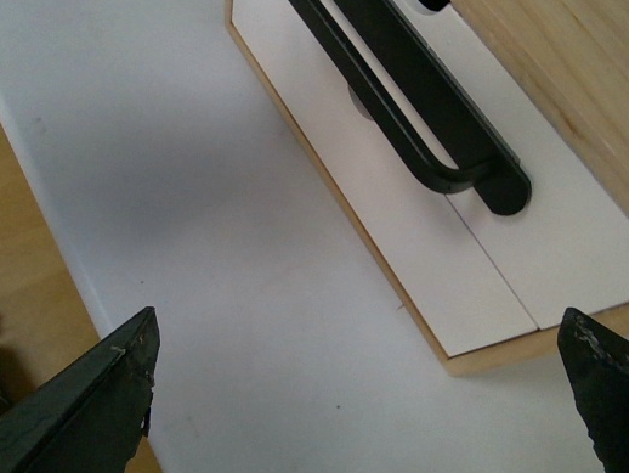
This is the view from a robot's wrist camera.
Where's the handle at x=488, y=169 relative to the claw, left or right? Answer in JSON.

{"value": "right"}

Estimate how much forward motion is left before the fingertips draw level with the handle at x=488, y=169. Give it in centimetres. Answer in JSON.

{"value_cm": 11.5}

